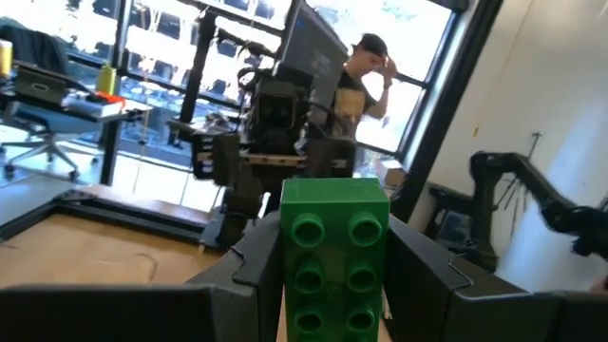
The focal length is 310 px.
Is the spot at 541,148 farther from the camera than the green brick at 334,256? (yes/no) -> yes
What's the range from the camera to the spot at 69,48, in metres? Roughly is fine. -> Close to 2.96 metres.
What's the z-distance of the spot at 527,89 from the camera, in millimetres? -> About 2967 millimetres.
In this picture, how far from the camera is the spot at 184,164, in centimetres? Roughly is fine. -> I'd say 331 centimetres.
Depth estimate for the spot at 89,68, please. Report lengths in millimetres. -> Depth: 3012 millimetres.
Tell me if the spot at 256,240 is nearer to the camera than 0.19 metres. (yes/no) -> yes
